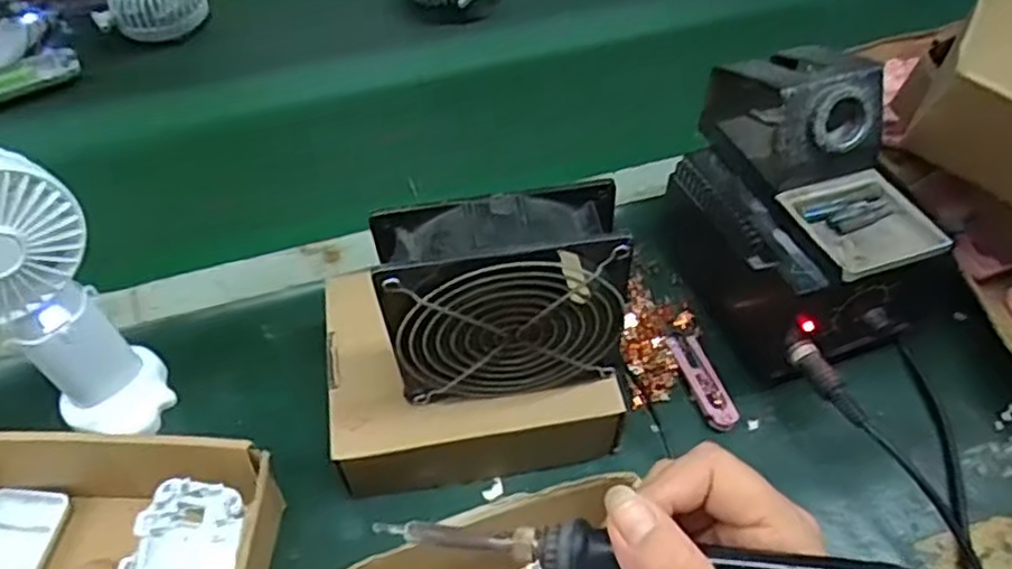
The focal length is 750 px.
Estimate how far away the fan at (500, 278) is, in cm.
38.7
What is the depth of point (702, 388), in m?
0.479
